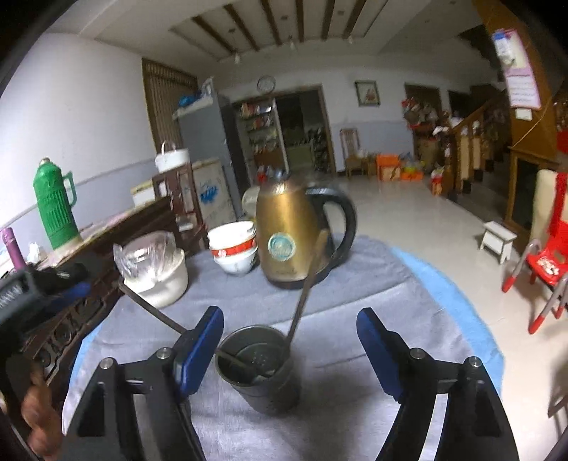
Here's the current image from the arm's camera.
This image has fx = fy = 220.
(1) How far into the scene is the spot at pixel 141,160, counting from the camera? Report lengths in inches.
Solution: roughly 69.5 in
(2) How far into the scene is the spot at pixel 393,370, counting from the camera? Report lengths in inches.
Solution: roughly 2.6 in
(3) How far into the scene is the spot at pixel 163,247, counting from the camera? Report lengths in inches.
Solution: roughly 17.5 in
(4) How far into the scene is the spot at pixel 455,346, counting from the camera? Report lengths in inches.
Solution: roughly 8.9 in
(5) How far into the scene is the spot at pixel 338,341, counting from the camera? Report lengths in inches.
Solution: roughly 12.2 in
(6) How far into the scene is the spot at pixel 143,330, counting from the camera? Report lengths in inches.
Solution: roughly 15.4 in
